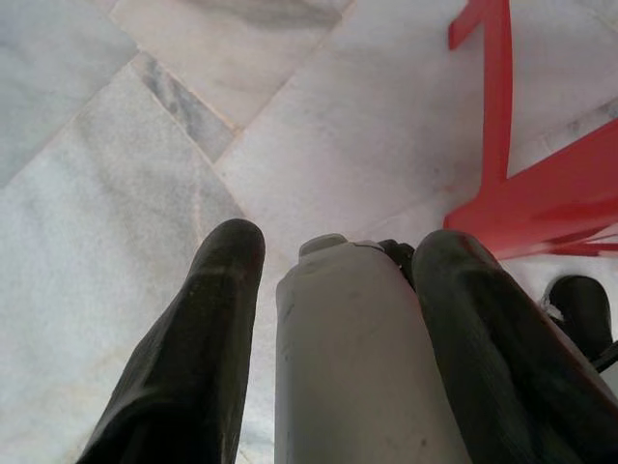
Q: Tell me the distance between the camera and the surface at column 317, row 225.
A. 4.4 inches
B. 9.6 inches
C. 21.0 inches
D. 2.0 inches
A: C.
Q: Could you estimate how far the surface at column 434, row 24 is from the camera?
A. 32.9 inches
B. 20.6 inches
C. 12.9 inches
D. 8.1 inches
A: B.
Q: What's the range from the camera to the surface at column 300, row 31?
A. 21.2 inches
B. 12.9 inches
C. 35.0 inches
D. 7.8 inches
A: A.
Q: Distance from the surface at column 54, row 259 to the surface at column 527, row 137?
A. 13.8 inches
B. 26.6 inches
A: B.
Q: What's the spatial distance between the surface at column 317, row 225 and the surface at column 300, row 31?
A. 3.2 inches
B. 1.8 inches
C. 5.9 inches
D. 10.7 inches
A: D.
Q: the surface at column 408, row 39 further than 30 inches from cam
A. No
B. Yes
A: A.
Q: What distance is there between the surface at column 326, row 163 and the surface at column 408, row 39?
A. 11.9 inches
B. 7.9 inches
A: B.
